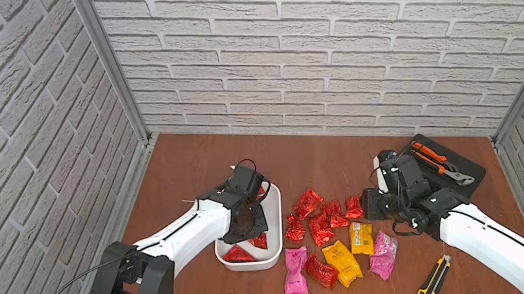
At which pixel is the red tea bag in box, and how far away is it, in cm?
(308, 202), 103.6 cm
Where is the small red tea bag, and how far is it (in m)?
(327, 276), 0.892 m
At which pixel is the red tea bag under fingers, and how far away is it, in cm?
(332, 209), 102.1 cm
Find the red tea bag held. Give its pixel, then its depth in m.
(294, 232), 0.979 m
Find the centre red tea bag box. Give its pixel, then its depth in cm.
(319, 225), 98.7 cm
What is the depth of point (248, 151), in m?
1.201
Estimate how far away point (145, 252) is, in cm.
48.8
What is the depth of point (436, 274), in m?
0.922
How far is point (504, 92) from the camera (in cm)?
113.5
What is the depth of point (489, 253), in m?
0.530
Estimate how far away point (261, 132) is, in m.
1.272
